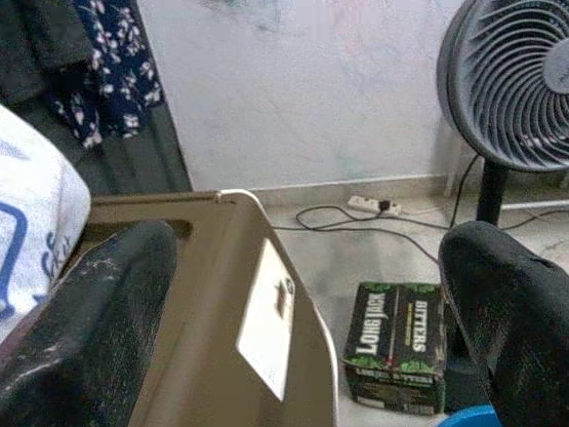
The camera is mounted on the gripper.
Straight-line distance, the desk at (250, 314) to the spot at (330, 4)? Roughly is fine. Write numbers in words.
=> one thousand one hundred eight millimetres
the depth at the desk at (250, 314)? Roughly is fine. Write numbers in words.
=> two hundred forty-one millimetres
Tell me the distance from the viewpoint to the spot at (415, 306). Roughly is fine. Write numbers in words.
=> eight hundred fifty-eight millimetres
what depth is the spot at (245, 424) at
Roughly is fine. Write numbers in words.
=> two hundred six millimetres
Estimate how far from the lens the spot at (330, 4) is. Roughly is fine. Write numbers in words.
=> one thousand one hundred forty-four millimetres
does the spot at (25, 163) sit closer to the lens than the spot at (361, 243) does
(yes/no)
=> yes
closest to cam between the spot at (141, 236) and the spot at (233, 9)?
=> the spot at (141, 236)
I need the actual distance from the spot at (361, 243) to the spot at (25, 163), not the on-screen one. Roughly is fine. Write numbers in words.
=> one thousand eighty-eight millimetres
